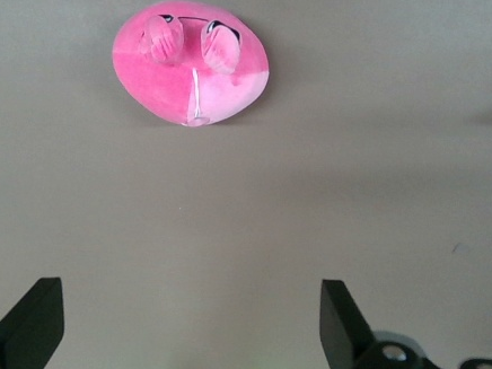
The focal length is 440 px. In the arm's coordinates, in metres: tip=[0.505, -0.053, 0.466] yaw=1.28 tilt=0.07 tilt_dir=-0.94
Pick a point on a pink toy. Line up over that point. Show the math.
Pink toy: pixel (189, 61)
Spot straight below the gripper: (225, 137)
Offset right in the image ≈ -0.033 m
Offset up in the image ≈ 0.102 m
Image right, in the arm's axes = (cos(yaw), sin(yaw)) = (cos(1.28), sin(1.28)) = (0.287, 0.958)
Image up, in the arm's axes = (-sin(yaw), cos(yaw)) = (-0.958, 0.287)
Move = offset right · image right + offset up · image up = -0.033 · (0.287, 0.958) + 0.102 · (-0.958, 0.287) = (-0.107, -0.002) m
New position = tip + move = (0.505, -0.053) + (-0.107, -0.002) = (0.398, -0.055) m
Length of the move = √((-0.107)² + (-0.002)²) = 0.107 m
Already lined up (within 0.02 m)? 0.107 ≥ 0.02, so no
